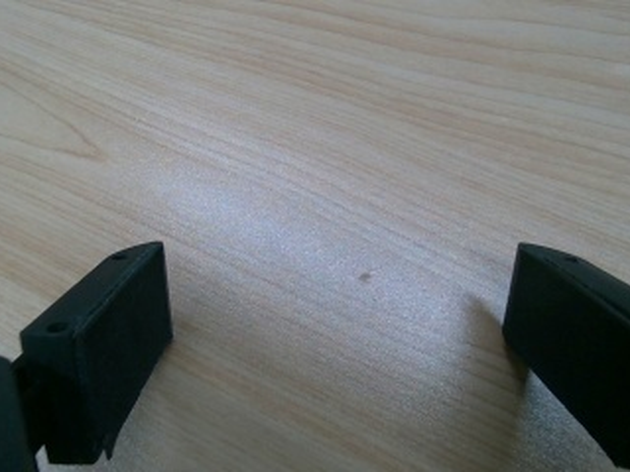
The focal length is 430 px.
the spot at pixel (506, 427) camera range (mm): 94
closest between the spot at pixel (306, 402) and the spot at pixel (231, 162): spot at pixel (306, 402)
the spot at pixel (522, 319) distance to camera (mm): 84
